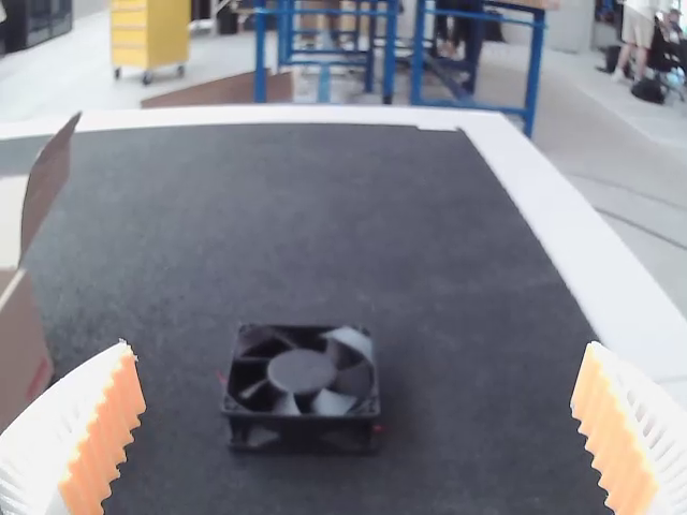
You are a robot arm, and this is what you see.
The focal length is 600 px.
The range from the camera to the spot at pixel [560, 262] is 1.9ft.
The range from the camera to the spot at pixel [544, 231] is 2.1ft.
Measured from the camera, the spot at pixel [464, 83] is 12.6ft away.
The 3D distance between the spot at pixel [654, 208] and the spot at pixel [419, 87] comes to 4.6ft.
